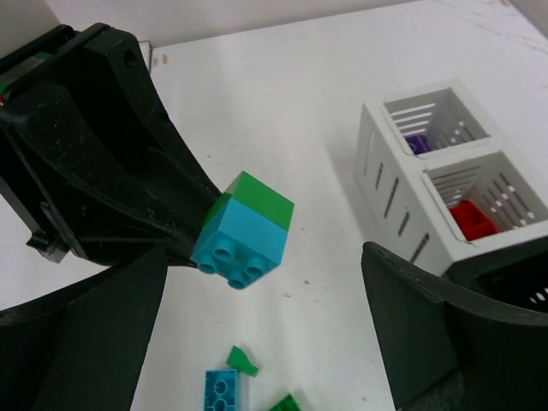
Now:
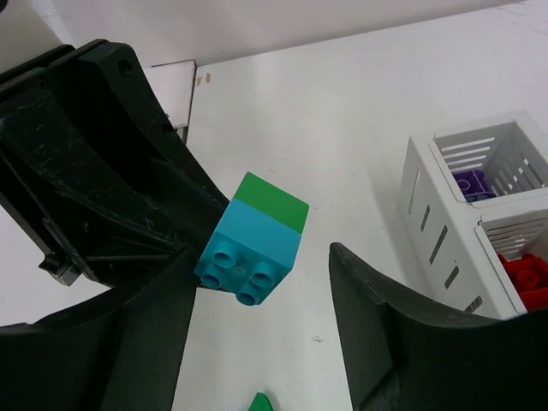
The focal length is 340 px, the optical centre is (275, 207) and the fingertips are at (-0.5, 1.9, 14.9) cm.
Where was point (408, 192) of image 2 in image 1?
[363, 157]
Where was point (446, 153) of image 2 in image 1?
[395, 118]
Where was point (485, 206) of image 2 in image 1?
[429, 157]
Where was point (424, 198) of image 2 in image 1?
[377, 157]
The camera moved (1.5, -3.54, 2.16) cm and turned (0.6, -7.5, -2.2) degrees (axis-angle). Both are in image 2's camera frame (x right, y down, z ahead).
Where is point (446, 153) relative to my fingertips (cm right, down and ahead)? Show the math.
Same point in image 1: (395, 118)
Lens distortion: small
Without the rotation = (395, 118) rotated by (-0.6, 7.5, 2.2) degrees = (451, 123)
Parallax in y = 123 - 153 = -30 px
Pixels from centre = 123 - 207 = -84 px
Depth = (focal length · move down - pixels from centre · move ahead) / parallax = (340 · (-3.54) - (-84) · 2.16) / (-30) = (-1203.6 - (-181.44)) / (-30) = -1022.16 / (-30) = 34.1 cm
Right of the camera ≈ 17.4 cm
Down from the camera ≈ -5.5 cm
Offset = (right, down, depth) - fingertips = (17.4, -5.5, 34.1) - (-0.5, 1.9, 14.9) = (17.9, -7.4, 19.2) cm
Between the fingers? no
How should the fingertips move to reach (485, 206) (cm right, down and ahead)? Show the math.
Same point in image 1: (429, 157)
Lens distortion: small
Without the rotation = (429, 157) rotated by (-0.6, 7.5, 2.2) degrees = (488, 164)
Parallax in y = 164 - 206 = -42 px
Pixels from centre = 164 - 207 = -43 px
Depth = (focal length · move down - pixels from centre · move ahead) / parallax = (340 · (-3.54) - (-43) · 2.16) / (-42) = (-1203.6 - (-92.88)) / (-42) = -1110.72 / (-42) = 26.4 cm
Right of the camera ≈ 16.5 cm
Down from the camera ≈ -0.1 cm
Offset = (right, down, depth) - fingertips = (16.5, -0.1, 26.4) - (-0.5, 1.9, 14.9) = (17.0, -2.0, 11.5) cm
Between the fingers? no
